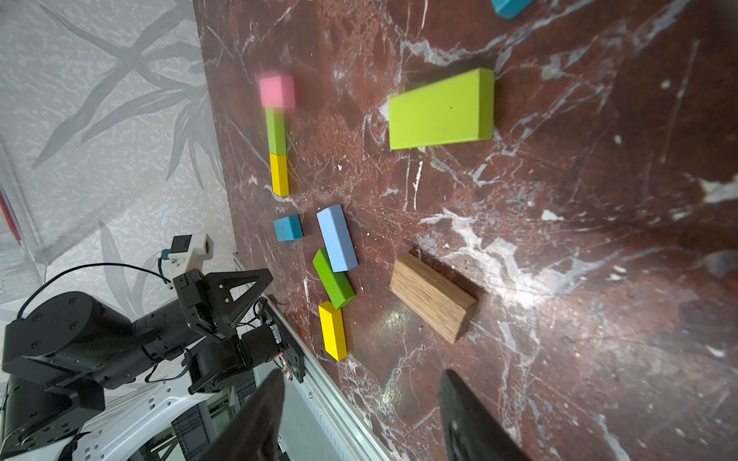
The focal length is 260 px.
Operator: What's the distance from the claw tips to the light-blue block at (331, 219) (mm)?
Robot: The light-blue block at (331, 219) is 171 mm away.
Operator: distance left right from fingers to the yellow block at (331, 320) (mm)?
Robot: 36 mm left to line up with the yellow block at (331, 320).
Operator: how should u move the fingers to reach the lime green block at (444, 112) (side, height, depth)
In mm, please.
Robot: 43 mm right, 79 mm up and 87 mm forward from the fingertips.
Operator: How far forward along the tool axis does the yellow block at (331, 320) sit relative to the gripper's fingertips (mm)?
Robot: Roughly 165 mm ahead of the tips.
